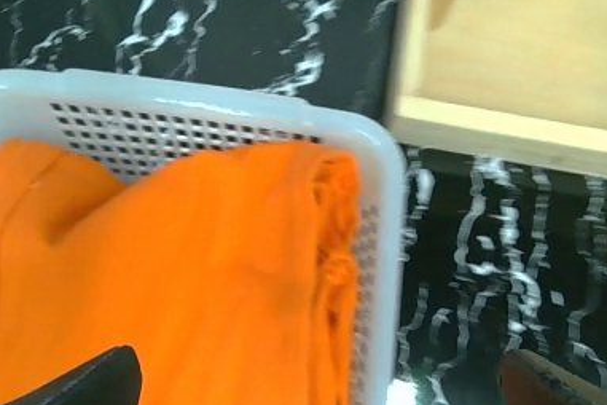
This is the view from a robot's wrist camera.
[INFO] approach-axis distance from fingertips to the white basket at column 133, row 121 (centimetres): 23.4
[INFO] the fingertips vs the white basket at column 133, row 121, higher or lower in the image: lower
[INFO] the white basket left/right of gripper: left
